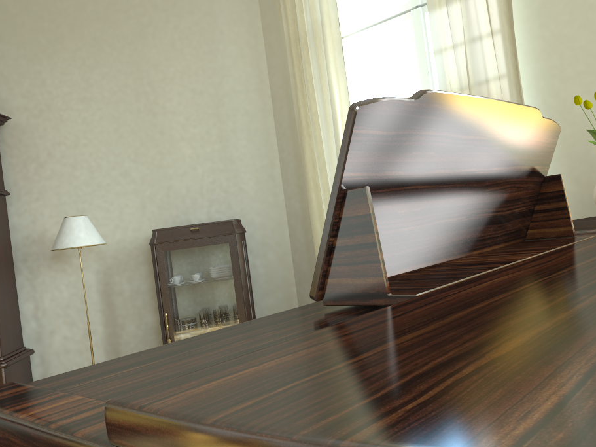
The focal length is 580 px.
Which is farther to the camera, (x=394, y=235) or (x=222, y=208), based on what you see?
(x=222, y=208)

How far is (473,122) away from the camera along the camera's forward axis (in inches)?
36.5

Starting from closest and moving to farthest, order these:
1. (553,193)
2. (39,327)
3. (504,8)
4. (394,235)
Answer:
(394,235)
(553,193)
(504,8)
(39,327)

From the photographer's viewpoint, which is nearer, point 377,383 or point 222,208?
point 377,383

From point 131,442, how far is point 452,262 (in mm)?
788

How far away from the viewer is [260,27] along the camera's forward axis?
4.73m

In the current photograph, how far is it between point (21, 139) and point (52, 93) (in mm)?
440

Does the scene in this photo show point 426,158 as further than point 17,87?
No

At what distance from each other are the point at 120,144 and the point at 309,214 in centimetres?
163

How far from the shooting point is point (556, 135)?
47.5 inches

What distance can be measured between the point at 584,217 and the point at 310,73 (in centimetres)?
211

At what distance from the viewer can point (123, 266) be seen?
184 inches

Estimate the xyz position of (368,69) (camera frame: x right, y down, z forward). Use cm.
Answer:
(54, -119, 443)

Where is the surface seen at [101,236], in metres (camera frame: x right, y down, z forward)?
(-1.43, 0.09, 4.26)

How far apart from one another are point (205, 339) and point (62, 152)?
443 cm

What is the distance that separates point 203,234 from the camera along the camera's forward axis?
4.15 metres

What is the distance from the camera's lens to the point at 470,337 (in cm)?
37

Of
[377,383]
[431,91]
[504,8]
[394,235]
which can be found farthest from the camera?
[504,8]

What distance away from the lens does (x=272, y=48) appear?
4.67 m

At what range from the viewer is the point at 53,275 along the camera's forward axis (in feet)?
15.3

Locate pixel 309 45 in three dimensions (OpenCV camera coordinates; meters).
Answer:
(0.08, -1.29, 4.20)

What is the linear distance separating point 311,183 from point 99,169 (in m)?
1.76

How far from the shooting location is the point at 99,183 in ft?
15.4
